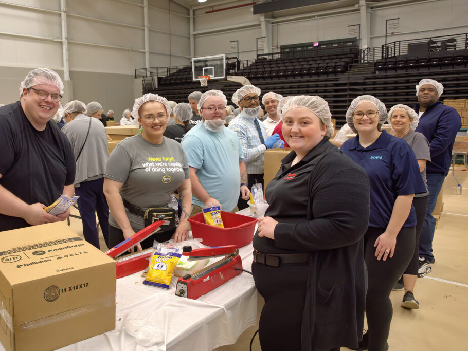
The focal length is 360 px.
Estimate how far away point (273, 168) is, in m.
2.865
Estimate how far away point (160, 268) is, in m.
1.488
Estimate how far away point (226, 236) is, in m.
1.857
